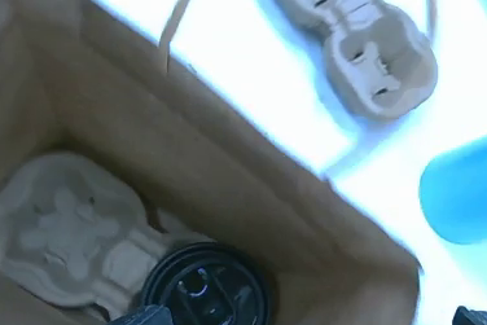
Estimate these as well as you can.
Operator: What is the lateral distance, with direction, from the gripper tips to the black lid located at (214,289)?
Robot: left: 0.061 metres
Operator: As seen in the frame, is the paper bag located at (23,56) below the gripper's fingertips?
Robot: no
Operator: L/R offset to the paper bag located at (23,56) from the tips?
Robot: left: 0.138 metres
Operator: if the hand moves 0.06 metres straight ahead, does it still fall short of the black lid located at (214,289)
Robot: yes
